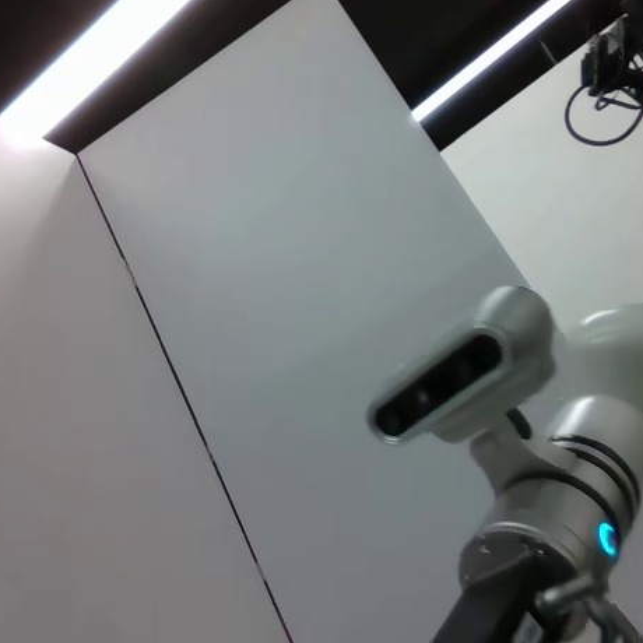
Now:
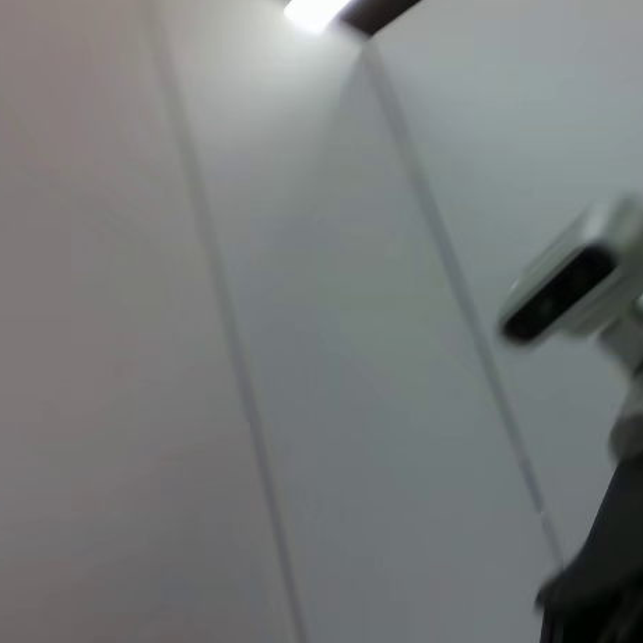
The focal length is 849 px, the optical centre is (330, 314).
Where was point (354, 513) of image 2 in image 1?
out of view
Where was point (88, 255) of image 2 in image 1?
out of view
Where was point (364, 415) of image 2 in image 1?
[114, 551]
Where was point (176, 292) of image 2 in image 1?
out of view
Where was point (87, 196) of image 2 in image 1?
out of view
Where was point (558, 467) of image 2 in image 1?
[331, 578]
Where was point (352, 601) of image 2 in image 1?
out of view
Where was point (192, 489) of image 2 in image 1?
out of view
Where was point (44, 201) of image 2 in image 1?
out of view
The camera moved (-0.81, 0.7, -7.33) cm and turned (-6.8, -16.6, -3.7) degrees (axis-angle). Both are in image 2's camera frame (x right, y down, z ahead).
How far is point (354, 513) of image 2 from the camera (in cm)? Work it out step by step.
In image 1: out of view, so can't triangulate
Depth ~ 76.5 cm
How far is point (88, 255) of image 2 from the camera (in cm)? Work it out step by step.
In image 1: out of view, so can't triangulate
Depth ~ 68.0 cm
